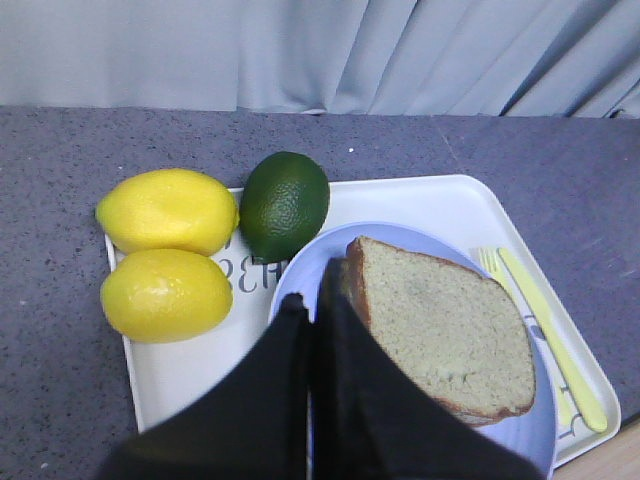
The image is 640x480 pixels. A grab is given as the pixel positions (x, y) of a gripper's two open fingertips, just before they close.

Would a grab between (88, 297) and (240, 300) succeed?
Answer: Yes

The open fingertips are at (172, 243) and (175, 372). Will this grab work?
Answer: Yes

